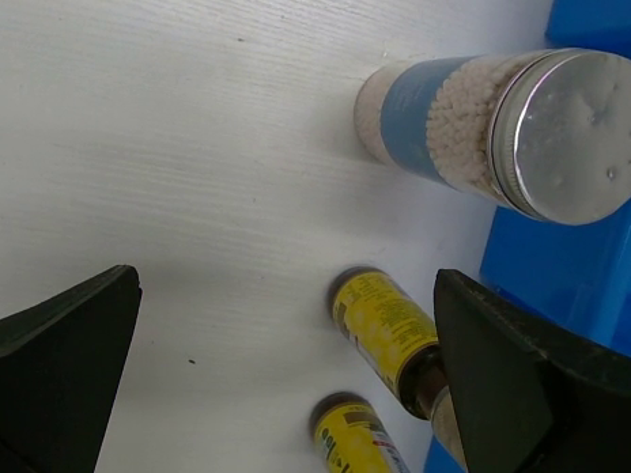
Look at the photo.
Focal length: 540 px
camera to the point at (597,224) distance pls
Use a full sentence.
The photo places the point at (597,224) at a depth of 254mm.

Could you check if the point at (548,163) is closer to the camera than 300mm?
yes

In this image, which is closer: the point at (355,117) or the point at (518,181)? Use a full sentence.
In this photo, of the point at (355,117) and the point at (518,181), the one closer to the camera is the point at (518,181).

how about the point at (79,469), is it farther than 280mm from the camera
no

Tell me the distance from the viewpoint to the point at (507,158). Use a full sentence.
In camera coordinates, the point at (507,158) has a depth of 170mm.

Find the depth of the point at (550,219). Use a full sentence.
In this image, the depth of the point at (550,219) is roughly 177mm.

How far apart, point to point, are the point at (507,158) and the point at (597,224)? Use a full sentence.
As the crow flies, the point at (507,158) to the point at (597,224) is 112mm.

